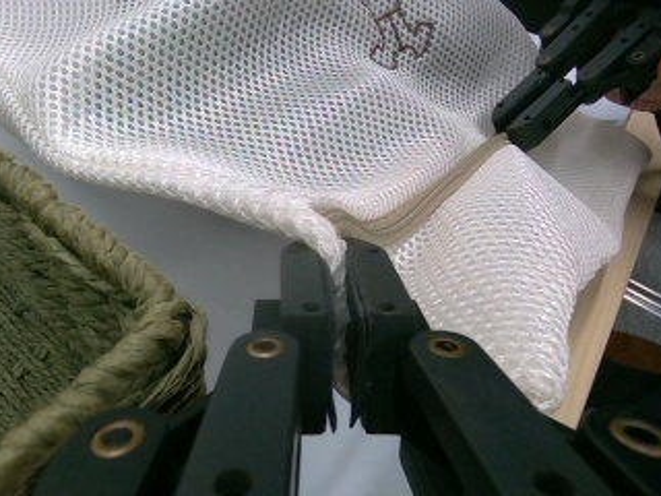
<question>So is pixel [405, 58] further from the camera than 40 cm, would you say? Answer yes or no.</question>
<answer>no</answer>
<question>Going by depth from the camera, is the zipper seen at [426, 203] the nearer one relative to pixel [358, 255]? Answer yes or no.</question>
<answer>no</answer>
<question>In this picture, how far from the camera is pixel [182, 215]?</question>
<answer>Roughly 24.1 cm.</answer>
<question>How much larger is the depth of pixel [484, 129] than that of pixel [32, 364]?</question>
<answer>10.3 cm farther.</answer>
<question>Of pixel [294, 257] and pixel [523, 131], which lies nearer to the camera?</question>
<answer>I'd say pixel [294, 257].</answer>
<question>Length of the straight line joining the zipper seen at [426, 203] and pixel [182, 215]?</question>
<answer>Approximately 13.0 cm.</answer>
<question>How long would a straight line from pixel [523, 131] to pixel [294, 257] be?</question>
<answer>Around 20.9 cm.</answer>
